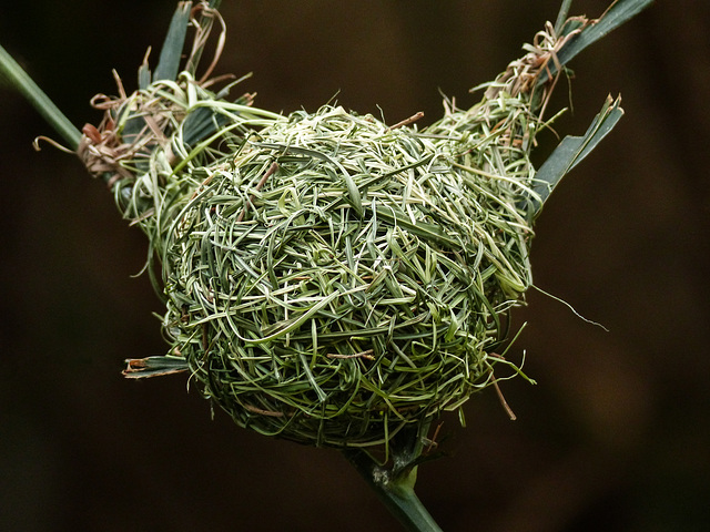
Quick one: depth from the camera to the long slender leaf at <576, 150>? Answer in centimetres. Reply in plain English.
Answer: 39.6 centimetres, roughly.
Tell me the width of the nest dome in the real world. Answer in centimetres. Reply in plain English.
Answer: Looks like 12.1 centimetres.
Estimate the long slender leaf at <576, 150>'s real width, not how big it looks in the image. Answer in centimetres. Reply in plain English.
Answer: I'd say 1.0 centimetres.
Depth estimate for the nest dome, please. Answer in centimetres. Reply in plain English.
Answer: Around 34.1 centimetres.
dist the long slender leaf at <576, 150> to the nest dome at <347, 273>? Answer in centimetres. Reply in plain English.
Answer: They're about 10.7 centimetres apart.
